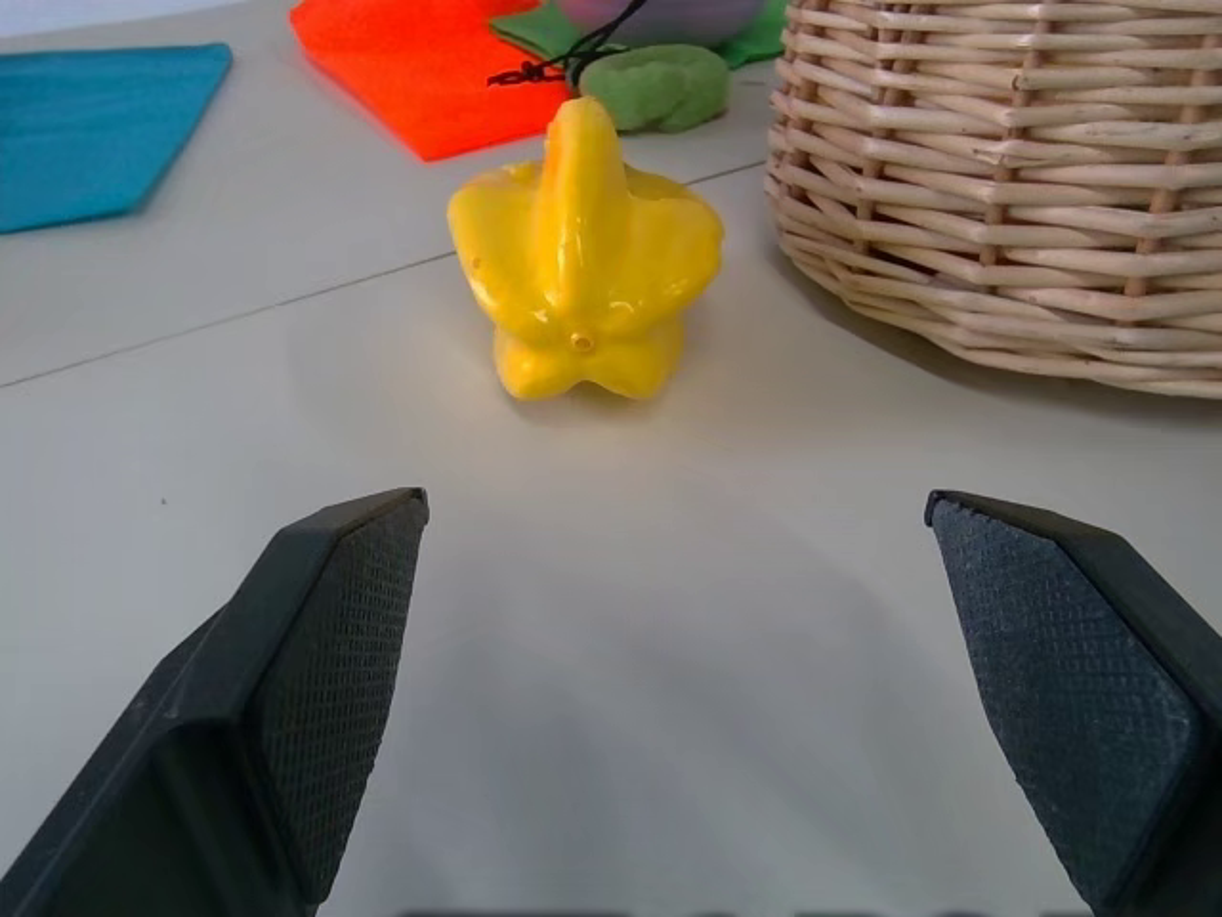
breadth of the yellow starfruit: 6.8 cm
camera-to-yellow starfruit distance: 17.3 cm
